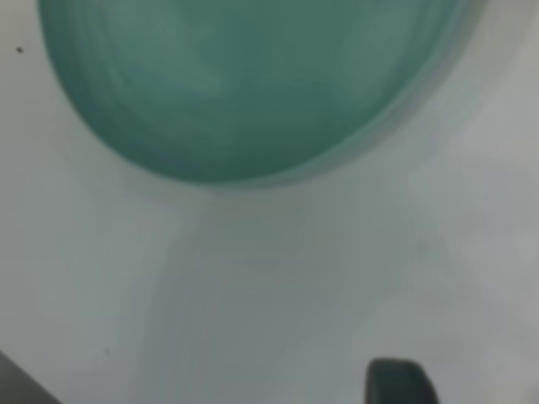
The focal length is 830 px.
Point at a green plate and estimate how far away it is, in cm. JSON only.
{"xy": [237, 21], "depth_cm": 35.1}
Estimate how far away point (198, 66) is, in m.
0.357
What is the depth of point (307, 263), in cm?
33.4
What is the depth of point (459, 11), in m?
0.310
